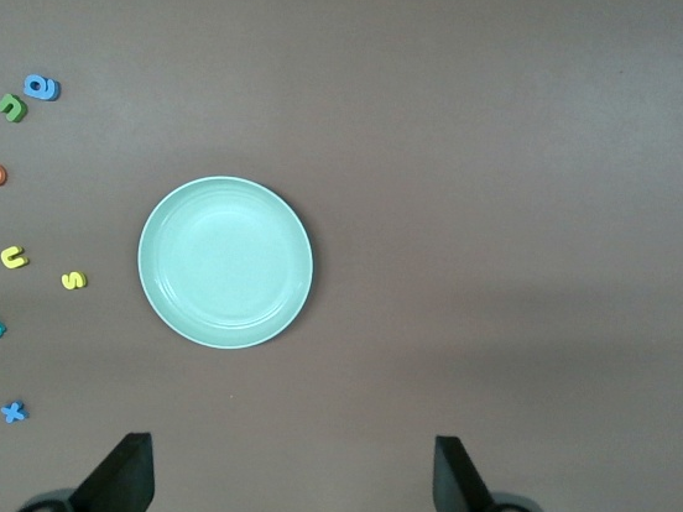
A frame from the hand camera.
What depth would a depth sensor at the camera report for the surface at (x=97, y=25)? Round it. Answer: about 52 cm
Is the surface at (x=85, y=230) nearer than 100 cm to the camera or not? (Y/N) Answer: Y
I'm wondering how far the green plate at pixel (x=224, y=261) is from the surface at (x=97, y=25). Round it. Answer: about 29 cm
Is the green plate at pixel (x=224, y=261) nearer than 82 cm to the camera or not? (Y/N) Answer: Y
